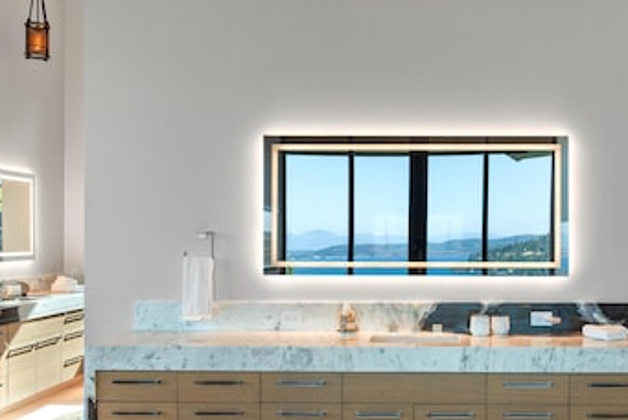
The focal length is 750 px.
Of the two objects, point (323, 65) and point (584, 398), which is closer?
point (584, 398)

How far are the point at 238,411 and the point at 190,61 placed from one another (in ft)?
6.33

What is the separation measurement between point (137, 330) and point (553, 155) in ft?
8.11

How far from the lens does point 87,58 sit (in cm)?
439

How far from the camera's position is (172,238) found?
4.30m

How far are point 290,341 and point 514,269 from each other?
1.28 metres

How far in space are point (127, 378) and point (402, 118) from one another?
1945 mm

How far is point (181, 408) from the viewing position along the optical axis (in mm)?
3699

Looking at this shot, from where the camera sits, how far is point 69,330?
702 centimetres

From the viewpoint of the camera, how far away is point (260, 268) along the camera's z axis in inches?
167

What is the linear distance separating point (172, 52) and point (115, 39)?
326mm

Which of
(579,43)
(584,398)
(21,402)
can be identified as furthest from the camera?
(21,402)

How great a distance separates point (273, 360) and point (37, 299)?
3.63 m

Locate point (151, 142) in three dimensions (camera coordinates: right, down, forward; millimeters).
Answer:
(-879, -366, 4342)

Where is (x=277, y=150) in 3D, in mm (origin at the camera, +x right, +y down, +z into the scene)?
(-194, -327, 4240)

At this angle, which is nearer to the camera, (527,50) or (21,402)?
(527,50)

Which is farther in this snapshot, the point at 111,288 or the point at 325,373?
the point at 111,288

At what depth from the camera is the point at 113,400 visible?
148 inches

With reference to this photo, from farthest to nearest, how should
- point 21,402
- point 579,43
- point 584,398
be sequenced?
point 21,402
point 579,43
point 584,398

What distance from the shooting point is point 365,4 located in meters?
4.21

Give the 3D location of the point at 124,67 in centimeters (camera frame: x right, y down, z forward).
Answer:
(-103, -78, 438)

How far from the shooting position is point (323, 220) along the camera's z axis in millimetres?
4212

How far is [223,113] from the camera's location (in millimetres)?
4301
